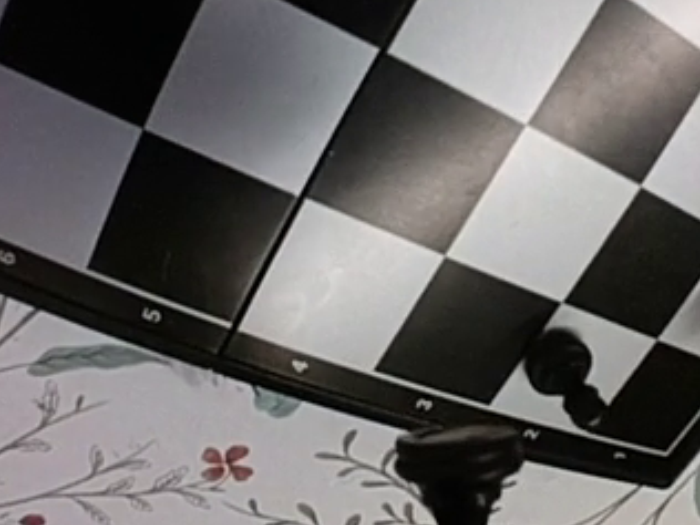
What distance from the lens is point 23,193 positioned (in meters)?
0.13

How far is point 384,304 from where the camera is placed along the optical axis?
15.7cm

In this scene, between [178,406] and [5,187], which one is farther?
[178,406]

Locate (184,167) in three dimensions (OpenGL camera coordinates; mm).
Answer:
(-30, 17, -136)

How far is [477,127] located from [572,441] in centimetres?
9.3

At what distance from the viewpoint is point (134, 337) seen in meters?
0.15

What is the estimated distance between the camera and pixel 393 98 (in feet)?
0.44

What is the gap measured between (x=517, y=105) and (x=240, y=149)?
5.3 centimetres

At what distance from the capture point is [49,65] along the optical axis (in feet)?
0.40

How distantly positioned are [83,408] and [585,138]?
0.13 meters

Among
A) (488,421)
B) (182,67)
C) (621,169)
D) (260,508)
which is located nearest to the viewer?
(182,67)

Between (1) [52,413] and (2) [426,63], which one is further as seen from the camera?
(1) [52,413]

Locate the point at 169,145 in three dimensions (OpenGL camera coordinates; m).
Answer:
(-0.033, 0.021, -0.133)

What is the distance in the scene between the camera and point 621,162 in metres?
0.15

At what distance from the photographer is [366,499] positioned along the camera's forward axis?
0.21 metres

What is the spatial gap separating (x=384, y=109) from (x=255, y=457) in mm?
104

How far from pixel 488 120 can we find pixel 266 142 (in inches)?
1.64

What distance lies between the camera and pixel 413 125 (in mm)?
138

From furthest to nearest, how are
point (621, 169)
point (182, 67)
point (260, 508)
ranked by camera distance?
1. point (260, 508)
2. point (621, 169)
3. point (182, 67)

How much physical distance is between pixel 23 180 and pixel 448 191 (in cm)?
8.2

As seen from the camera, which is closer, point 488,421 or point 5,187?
point 5,187

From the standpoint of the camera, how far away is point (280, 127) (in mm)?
135

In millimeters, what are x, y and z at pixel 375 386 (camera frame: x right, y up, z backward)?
(5, -28, -168)
